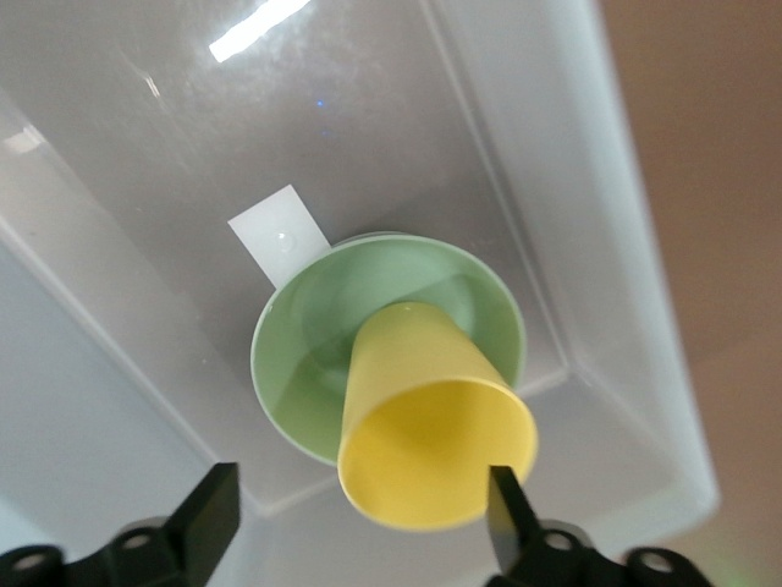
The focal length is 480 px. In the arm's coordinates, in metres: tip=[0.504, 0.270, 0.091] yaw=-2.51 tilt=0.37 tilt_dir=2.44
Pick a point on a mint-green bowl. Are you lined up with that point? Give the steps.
Mint-green bowl: at (307, 355)
Spot straight below the gripper: (359, 370)
Error right in the image ≈ -0.027 m
Error up in the image ≈ -0.008 m (as if seen from straight overhead; perspective puts the point's pixel above the landing spot)
Image right, in the arm's axes = (cos(yaw), sin(yaw)) = (cos(-2.51), sin(-2.51)) = (-0.807, -0.590)
Image up, in the arm's axes = (-sin(yaw), cos(yaw)) = (0.590, -0.807)
Move = error right × image right + error up × image up = -0.027 × (-0.807, -0.590) + (-0.008) × (0.590, -0.807) = (0.017, 0.022) m
Target = tip + move = (0.504, 0.270) + (0.017, 0.022) = (0.521, 0.292) m
Length of the move = √(0.017² + 0.022²) = 0.028 m
Lined up (within 0.02 m)? 0.028 ≥ 0.02, so no
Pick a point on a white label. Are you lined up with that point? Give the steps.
White label: at (282, 239)
Spot straight below the gripper: (359, 370)
Error right in the image ≈ -0.033 m
Error up in the image ≈ 0.055 m
Image right, in the arm's axes = (cos(yaw), sin(yaw)) = (cos(-2.51), sin(-2.51)) = (-0.807, -0.590)
Image up, in the arm's axes = (-sin(yaw), cos(yaw)) = (0.590, -0.807)
Move = error right × image right + error up × image up = -0.033 × (-0.807, -0.590) + 0.055 × (0.590, -0.807) = (0.059, -0.025) m
Target = tip + move = (0.504, 0.270) + (0.059, -0.025) = (0.563, 0.245) m
Length of the move = √(0.059² + (-0.025)²) = 0.064 m
Lined up (within 0.02 m)? 0.064 ≥ 0.02, so no
